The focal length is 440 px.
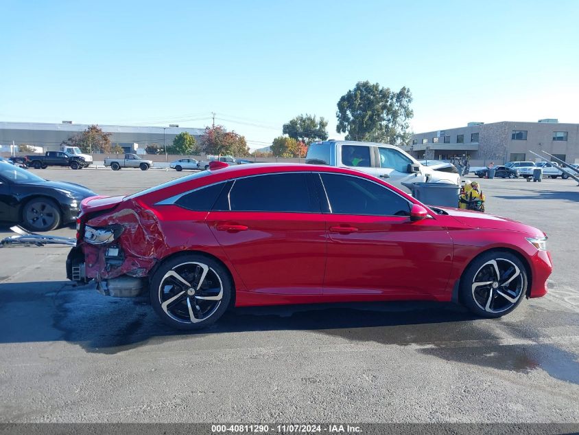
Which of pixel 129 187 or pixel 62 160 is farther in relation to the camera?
pixel 62 160

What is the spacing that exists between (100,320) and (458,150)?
6962cm

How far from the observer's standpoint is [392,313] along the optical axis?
4.94 meters

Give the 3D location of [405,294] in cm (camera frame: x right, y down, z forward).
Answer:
(122, 81, 466)

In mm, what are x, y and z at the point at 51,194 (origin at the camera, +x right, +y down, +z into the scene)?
(-4940, -470, 9184)

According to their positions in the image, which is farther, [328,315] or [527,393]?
[328,315]

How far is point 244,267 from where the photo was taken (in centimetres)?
433

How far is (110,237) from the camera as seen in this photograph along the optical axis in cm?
436

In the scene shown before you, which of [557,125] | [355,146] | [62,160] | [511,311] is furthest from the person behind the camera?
[557,125]

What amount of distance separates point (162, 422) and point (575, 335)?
4.00m

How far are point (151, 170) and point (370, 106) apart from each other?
3371 cm

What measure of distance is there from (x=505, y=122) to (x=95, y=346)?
214 ft

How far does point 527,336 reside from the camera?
4.40m

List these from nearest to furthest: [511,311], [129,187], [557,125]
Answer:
[511,311]
[129,187]
[557,125]

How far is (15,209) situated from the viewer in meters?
9.04

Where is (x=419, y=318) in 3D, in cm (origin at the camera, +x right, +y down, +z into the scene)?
(142, 110, 483)

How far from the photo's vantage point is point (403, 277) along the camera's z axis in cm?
459

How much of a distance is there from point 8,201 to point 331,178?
7494 mm

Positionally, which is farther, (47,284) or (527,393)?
(47,284)

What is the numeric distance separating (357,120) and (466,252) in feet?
203

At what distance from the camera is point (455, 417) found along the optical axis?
9.89 feet

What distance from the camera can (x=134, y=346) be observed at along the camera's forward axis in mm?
4029

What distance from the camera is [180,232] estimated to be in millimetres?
4227
